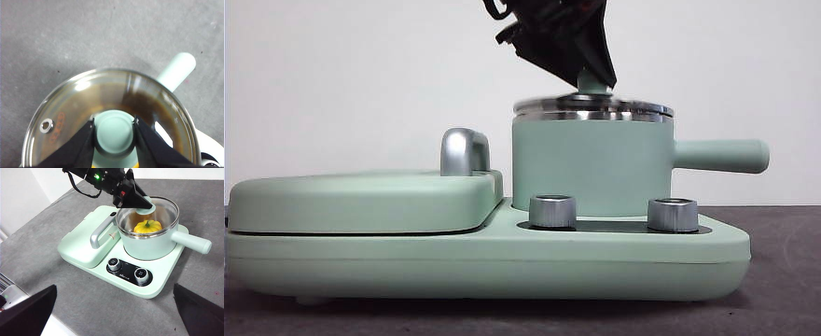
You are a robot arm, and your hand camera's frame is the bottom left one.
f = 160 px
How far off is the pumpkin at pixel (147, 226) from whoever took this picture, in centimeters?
43.4cm
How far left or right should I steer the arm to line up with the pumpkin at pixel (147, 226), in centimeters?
9.0cm to the right
